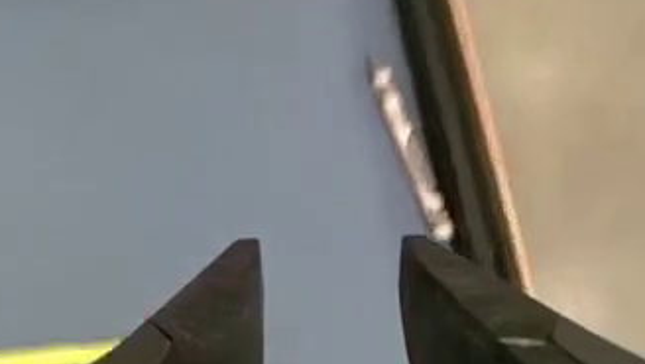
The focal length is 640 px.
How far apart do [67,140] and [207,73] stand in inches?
2.54

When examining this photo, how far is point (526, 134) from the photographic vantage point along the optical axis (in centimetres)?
133.8

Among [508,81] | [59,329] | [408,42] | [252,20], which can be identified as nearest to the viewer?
[59,329]

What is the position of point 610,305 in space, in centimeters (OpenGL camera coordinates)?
(56.0, -24.1, -131.0)

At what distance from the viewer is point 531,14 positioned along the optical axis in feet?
4.642

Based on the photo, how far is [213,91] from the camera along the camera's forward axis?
269 millimetres

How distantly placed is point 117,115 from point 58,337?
8.9 centimetres

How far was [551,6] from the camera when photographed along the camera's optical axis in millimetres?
1437

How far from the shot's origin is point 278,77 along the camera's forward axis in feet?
0.921

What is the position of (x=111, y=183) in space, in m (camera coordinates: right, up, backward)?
(-0.084, -0.001, -0.247)

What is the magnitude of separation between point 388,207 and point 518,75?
3.832 ft

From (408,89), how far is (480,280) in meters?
0.219

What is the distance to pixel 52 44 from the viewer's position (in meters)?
0.251

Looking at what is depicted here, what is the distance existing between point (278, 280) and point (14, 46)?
0.142 metres

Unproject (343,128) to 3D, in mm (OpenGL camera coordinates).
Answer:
(8, 24, -285)

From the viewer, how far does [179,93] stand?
0.867ft

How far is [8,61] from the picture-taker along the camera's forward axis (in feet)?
0.799

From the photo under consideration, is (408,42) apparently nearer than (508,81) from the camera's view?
Yes

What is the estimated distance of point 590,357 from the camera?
69 mm

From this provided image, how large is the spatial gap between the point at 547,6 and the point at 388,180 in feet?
4.242

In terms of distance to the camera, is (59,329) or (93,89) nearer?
(59,329)

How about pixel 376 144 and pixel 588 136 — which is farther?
pixel 588 136

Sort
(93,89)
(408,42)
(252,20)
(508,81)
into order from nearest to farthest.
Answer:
(93,89), (252,20), (408,42), (508,81)
